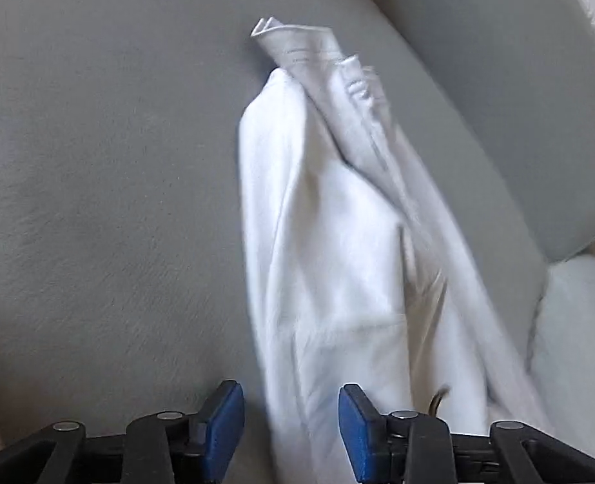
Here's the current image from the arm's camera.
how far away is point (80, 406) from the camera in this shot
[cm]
Approx. 12.1 cm.

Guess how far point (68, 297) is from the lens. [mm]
Approx. 131 mm.

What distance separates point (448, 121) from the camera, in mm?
Approx. 510 mm.

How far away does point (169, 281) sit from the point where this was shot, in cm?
Approx. 16.0 cm.

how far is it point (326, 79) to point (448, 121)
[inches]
Approx. 12.6 in.

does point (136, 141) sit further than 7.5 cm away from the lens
Yes.

